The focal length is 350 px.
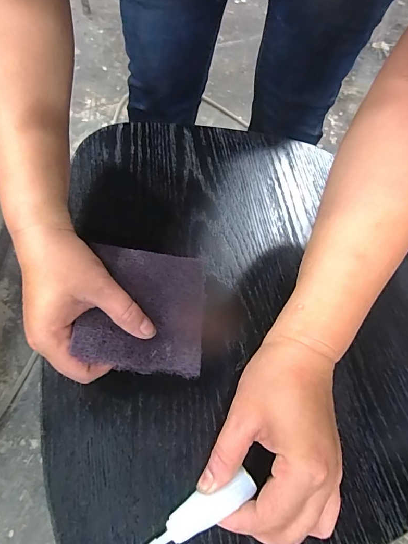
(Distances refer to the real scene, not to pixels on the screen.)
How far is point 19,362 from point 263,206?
616 mm

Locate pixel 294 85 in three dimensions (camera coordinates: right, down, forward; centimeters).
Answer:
(12.6, -26.1, 47.5)

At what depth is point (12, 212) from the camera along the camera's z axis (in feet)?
0.812

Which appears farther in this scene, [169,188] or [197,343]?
[169,188]

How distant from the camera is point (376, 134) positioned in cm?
25.7

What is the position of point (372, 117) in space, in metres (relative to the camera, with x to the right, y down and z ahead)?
(0.129, -0.119, 0.267)

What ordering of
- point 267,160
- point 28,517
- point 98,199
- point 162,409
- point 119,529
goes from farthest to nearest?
point 28,517 → point 267,160 → point 98,199 → point 162,409 → point 119,529

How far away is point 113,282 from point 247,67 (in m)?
1.288

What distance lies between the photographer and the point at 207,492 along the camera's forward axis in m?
0.241

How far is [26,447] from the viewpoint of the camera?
0.670 metres

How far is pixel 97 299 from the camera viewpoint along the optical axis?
25.1cm

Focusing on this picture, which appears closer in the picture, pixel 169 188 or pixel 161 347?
pixel 161 347

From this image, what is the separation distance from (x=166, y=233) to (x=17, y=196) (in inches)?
5.92

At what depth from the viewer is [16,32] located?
0.771 feet

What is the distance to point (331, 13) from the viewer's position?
1.326 feet

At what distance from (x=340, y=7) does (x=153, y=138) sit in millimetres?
270

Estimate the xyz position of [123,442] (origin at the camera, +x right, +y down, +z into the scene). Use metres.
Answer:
(-0.060, 0.125, 0.271)

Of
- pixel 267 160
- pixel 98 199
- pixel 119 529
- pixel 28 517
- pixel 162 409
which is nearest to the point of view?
pixel 119 529

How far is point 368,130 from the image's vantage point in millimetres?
264

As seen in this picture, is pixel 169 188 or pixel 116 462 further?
pixel 169 188

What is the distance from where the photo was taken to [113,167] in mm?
383

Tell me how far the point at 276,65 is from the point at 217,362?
423 millimetres

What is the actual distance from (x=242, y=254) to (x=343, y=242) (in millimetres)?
131
